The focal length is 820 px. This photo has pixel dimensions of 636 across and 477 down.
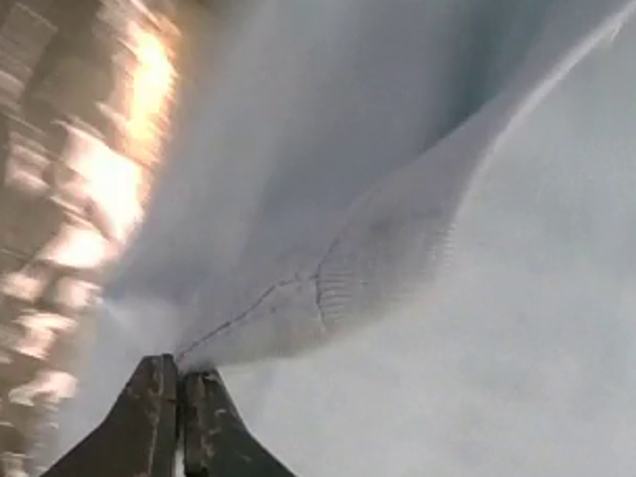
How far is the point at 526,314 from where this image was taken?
0.744 ft

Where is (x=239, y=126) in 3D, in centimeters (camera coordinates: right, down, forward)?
(-2.2, -3.0, 22.3)

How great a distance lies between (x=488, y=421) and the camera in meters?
0.250

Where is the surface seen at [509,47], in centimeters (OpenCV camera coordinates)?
(4.7, -4.8, 21.6)

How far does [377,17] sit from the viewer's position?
0.214 meters

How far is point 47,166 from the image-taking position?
22.9 cm

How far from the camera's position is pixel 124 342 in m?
0.245

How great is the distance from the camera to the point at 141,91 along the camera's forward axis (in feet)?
0.731

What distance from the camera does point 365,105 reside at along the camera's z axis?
0.225 metres

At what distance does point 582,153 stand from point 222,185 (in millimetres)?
92

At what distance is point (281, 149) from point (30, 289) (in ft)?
0.292

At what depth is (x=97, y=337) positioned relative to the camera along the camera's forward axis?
0.245 m

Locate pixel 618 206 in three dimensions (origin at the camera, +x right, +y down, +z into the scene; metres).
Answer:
(0.073, -0.008, 0.213)

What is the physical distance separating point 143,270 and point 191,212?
2.4 centimetres

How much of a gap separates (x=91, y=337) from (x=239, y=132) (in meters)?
0.080

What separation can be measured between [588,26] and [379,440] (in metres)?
0.129

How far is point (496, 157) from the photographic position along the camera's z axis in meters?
0.212
